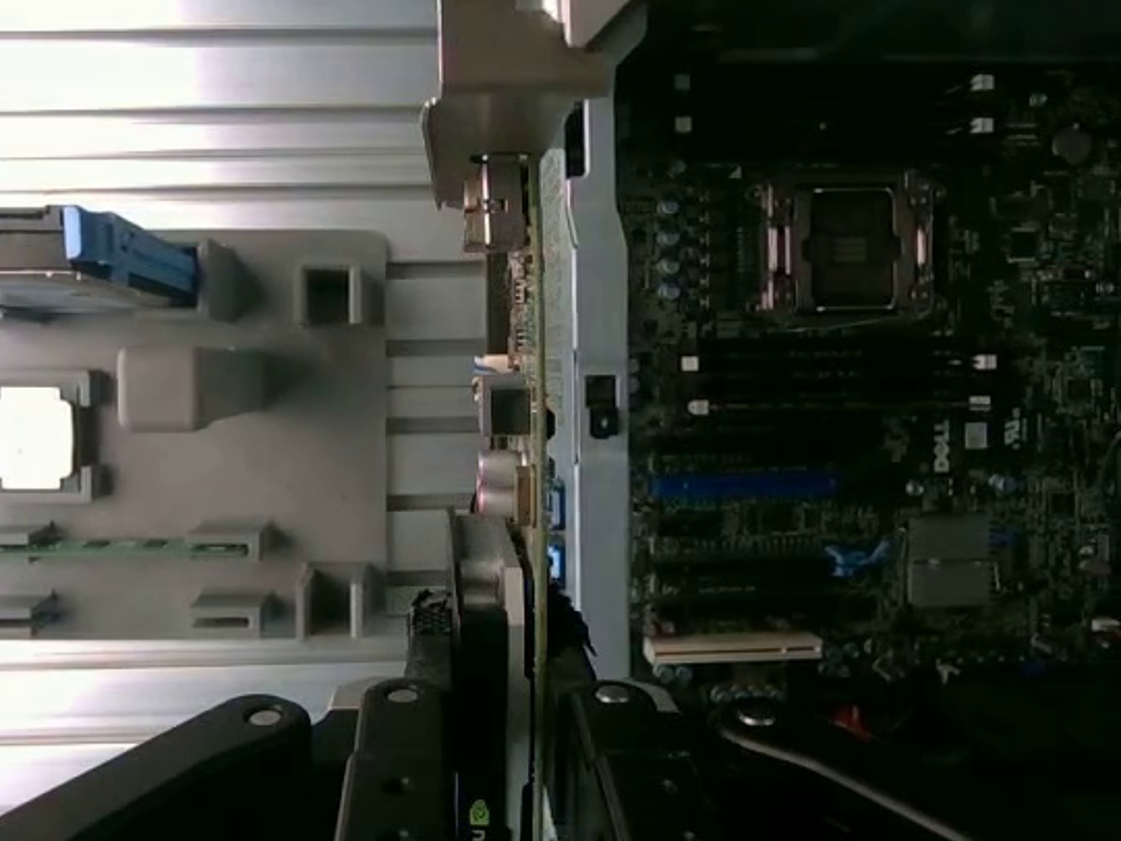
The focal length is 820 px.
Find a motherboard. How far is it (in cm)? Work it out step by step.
Location: (875, 253)
Edges: (868, 67), (868, 676)
Apparent size = 676 - 67 = 609 px
Real size: about 30.6 cm
Depth = focal length * real size / apparent size = 820 * 30.6 / 609 = 41.2 cm
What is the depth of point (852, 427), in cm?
40.9
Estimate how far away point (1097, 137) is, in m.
0.407
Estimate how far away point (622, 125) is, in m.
0.397
